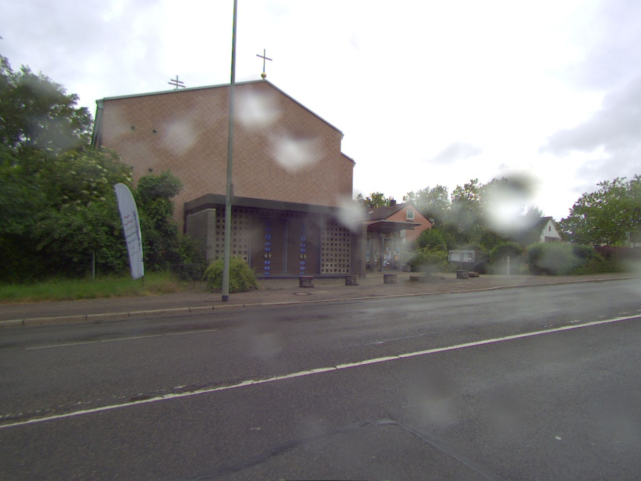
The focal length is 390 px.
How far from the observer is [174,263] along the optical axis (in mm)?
17817

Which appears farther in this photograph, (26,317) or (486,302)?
(486,302)

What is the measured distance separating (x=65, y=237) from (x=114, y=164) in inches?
157

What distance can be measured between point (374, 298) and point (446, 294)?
2.66 metres

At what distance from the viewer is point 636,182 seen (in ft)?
178

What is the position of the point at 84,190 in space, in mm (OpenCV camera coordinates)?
(-9631, -1930, 16252)

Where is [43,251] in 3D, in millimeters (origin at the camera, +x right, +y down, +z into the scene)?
(-10539, 404, 15182)

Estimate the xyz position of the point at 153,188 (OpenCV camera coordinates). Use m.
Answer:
(-7.23, -2.17, 17.18)

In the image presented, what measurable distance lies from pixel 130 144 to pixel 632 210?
66628 millimetres

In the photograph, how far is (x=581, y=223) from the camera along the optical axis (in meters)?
57.7

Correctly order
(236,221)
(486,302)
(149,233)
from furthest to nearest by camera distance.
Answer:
1. (236,221)
2. (149,233)
3. (486,302)

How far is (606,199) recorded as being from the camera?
171ft

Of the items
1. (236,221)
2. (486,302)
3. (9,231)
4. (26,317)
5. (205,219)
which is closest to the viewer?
(26,317)

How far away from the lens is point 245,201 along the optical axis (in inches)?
781

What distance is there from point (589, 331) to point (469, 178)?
69.6m

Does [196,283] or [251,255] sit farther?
[251,255]

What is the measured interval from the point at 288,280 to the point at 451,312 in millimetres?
10238

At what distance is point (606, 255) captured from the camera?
92.5 ft

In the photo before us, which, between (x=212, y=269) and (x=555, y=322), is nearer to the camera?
(x=555, y=322)

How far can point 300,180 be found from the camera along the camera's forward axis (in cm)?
2695

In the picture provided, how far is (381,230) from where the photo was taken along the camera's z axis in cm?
3460

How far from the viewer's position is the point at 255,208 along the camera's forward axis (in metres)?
21.4

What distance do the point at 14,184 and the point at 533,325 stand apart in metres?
16.6
